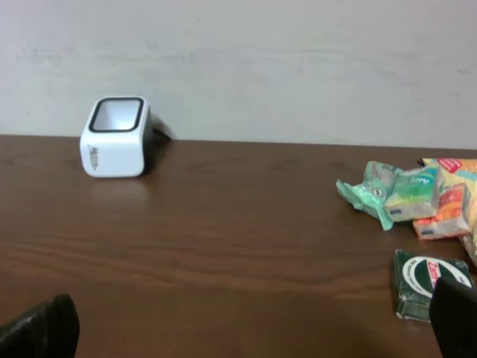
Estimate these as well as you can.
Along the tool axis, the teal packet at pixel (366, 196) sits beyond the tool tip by 30.8 cm.
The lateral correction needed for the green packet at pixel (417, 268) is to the right.
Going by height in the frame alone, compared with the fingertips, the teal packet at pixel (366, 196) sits higher.
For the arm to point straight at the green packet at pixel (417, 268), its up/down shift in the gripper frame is 12.5 cm down.
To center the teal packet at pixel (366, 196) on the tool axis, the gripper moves 14.4 cm right and 10.8 cm down.
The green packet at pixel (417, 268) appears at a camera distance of 31.6 cm.
